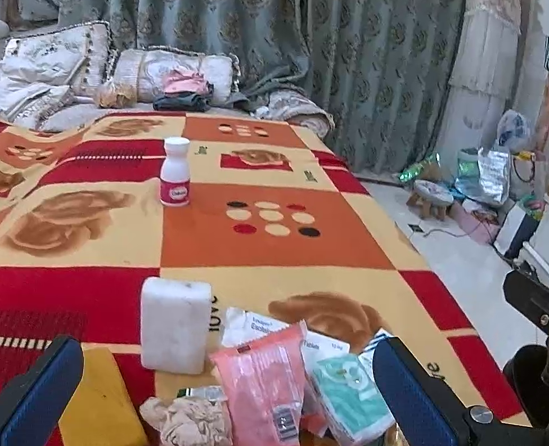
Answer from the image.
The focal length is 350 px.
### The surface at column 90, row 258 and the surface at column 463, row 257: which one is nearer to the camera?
surface at column 90, row 258

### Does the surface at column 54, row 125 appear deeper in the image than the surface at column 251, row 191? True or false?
true

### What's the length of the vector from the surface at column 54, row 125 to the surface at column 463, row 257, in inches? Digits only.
80.7

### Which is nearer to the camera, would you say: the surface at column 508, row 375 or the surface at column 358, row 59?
surface at column 508, row 375

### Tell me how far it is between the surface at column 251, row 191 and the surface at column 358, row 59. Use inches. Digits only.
72.2

